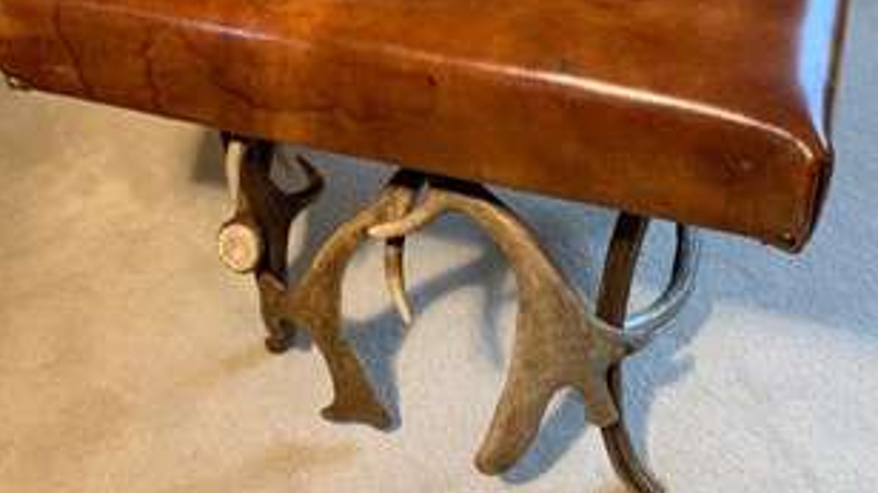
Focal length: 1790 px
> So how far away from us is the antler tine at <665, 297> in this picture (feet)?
Around 6.0 feet
